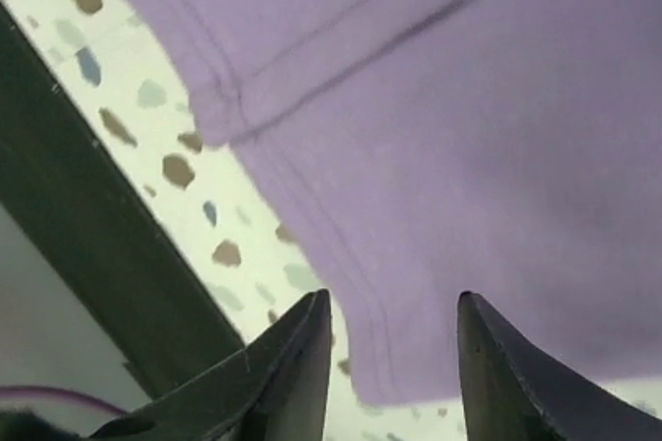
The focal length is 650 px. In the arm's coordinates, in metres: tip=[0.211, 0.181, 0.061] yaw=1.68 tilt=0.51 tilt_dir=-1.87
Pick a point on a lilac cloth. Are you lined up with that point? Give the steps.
Lilac cloth: pixel (575, 74)
Going straight down, the gripper lands at: (476, 188)
Error right in the picture ≈ 0.023 m
Error up in the picture ≈ 0.041 m
Picture right, in the arm's axes = (cos(yaw), sin(yaw)) = (cos(1.68), sin(1.68)) = (-0.109, 0.994)
Picture up, in the arm's axes = (-sin(yaw), cos(yaw)) = (-0.994, -0.109)
Move = error right × picture right + error up × picture up = 0.023 × (-0.109, 0.994) + 0.041 × (-0.994, -0.109) = (-0.043, 0.018) m
Target = tip + move = (0.211, 0.181) + (-0.043, 0.018) = (0.168, 0.199) m
Distance to move = √((-0.043)² + 0.018²) = 0.047 m
Lined up (within 0.02 m)? 0.047 ≥ 0.02, so no
